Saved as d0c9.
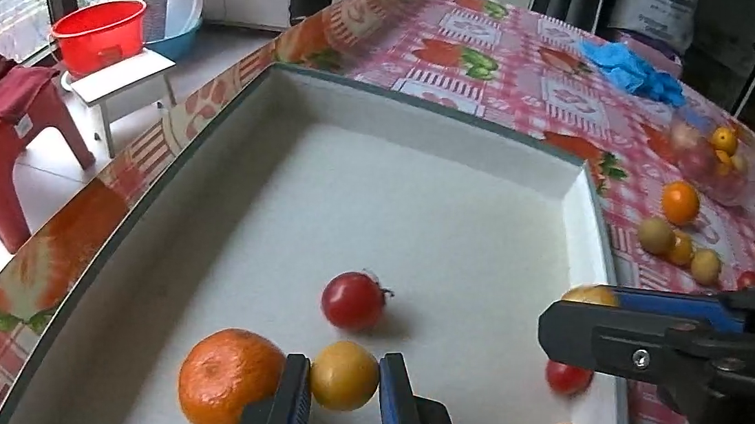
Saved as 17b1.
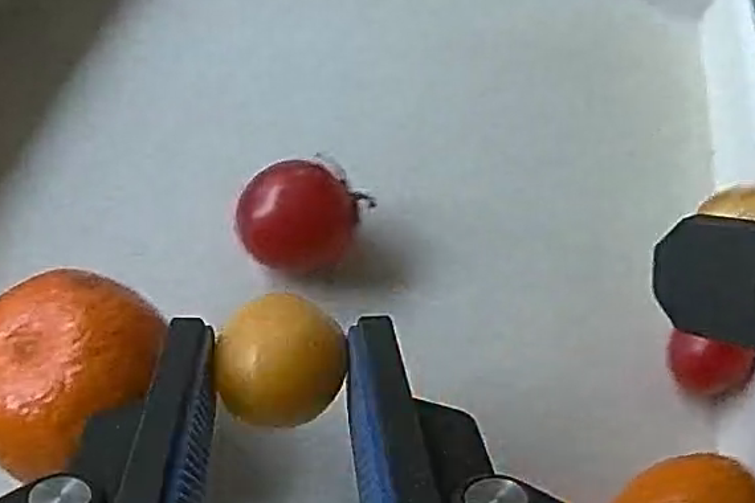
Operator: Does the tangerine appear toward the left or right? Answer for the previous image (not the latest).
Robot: left
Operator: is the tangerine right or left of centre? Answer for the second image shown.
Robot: left
